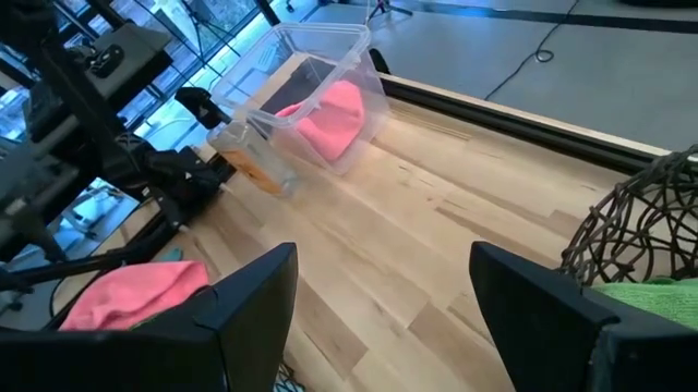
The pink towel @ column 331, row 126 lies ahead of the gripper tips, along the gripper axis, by 16.9 in.
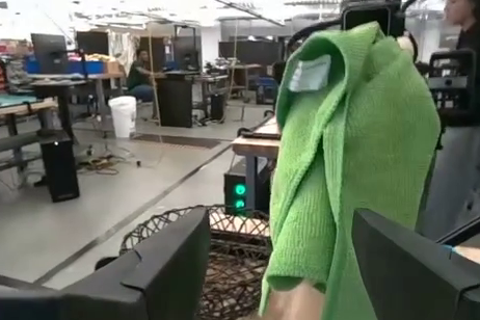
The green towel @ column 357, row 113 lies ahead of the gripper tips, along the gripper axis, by 3.2 in.
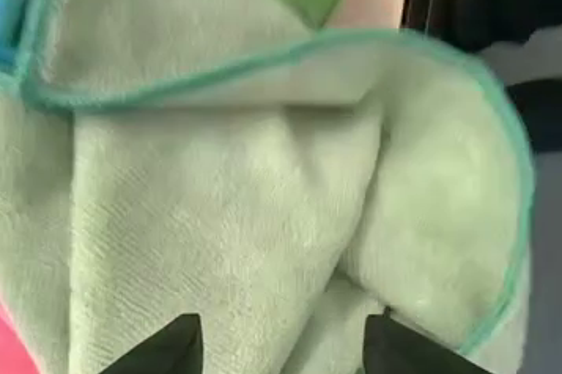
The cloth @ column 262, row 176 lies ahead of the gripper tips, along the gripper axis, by 3.0 in.
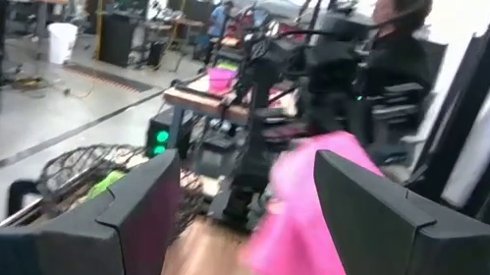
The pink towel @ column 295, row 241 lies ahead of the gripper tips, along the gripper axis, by 6.1 in.
